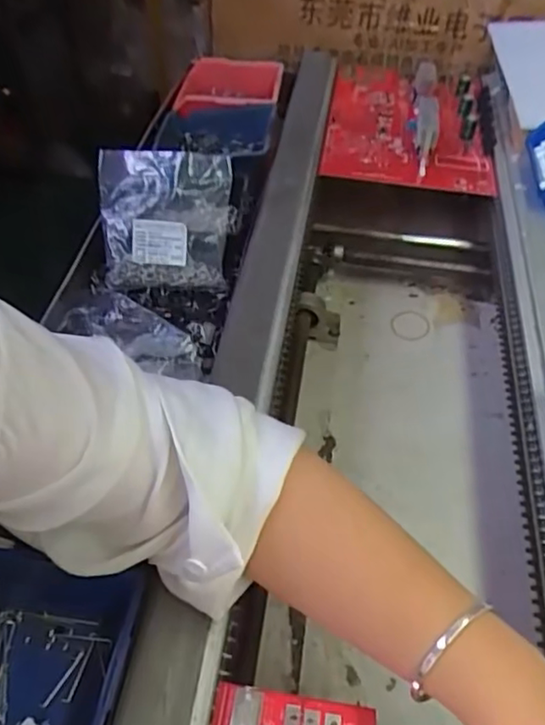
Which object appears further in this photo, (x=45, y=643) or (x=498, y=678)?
(x=45, y=643)

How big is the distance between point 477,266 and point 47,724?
635 millimetres

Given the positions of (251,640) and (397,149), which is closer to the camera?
(251,640)

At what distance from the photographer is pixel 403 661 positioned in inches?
12.48

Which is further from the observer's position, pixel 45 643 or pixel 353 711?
pixel 45 643

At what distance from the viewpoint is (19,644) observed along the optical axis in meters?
0.409

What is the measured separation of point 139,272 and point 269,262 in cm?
13.1

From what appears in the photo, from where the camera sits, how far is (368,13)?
99.4 cm

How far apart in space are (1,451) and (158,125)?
2.235ft

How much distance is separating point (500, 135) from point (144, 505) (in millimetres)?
697

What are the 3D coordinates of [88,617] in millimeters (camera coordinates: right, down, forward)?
(-122, 170, 422)

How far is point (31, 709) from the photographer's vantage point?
0.379m

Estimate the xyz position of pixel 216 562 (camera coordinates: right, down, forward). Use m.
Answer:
(-0.027, 0.097, 0.308)

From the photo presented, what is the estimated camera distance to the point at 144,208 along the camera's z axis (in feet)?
2.030

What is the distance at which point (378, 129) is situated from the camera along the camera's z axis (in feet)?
2.779

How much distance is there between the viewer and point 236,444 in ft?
1.127

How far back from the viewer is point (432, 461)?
606 mm

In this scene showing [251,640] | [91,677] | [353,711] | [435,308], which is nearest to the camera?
[353,711]

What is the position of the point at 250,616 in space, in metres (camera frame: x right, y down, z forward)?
(-0.017, 0.199, 0.496)

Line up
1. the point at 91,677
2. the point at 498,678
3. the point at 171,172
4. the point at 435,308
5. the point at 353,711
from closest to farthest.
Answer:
the point at 498,678 < the point at 353,711 < the point at 91,677 < the point at 171,172 < the point at 435,308

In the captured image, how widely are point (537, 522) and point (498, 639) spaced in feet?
0.561

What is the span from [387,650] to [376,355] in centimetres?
41.0

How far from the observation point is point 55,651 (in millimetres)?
405
